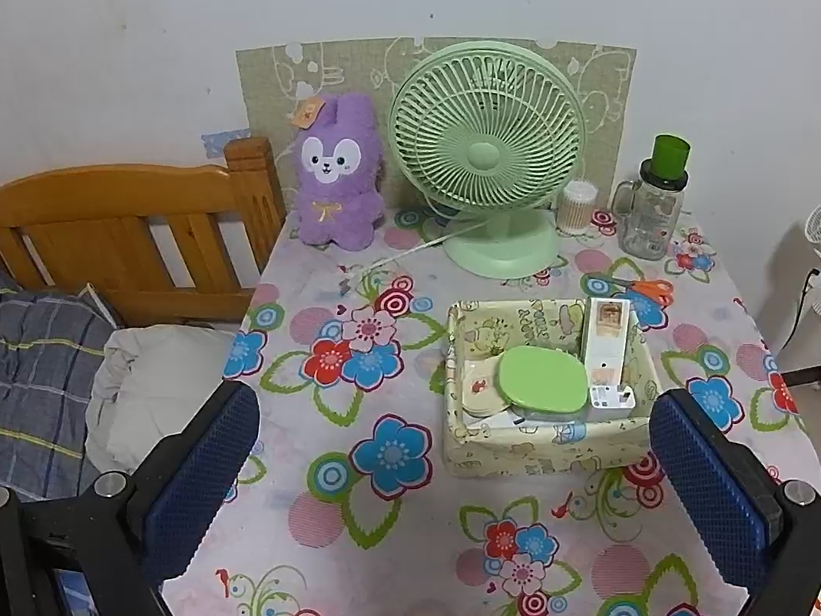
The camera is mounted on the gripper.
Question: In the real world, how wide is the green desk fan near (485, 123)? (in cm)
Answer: 21.0

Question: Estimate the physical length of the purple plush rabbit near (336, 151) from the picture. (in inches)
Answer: 8.7

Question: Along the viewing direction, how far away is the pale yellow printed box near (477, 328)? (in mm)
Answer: 494

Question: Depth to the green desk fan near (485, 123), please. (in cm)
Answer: 46.4

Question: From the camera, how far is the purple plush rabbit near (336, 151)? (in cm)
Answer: 63.9

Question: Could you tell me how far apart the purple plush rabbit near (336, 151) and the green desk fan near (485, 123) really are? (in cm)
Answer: 26.2

